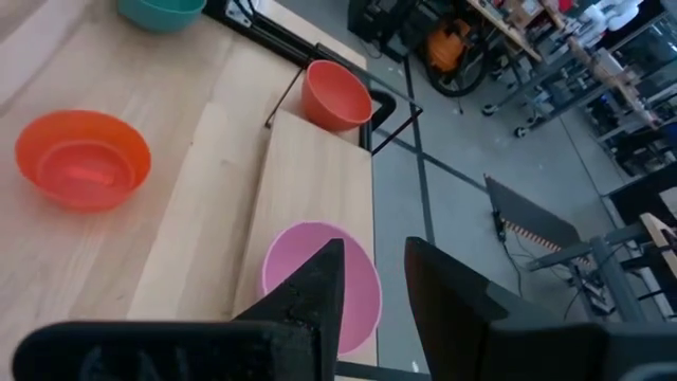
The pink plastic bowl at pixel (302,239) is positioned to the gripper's left.
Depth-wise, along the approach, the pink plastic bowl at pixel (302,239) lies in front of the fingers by 0.264 m.
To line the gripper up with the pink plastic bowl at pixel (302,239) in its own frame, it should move 0.056 m left and 0.138 m down.
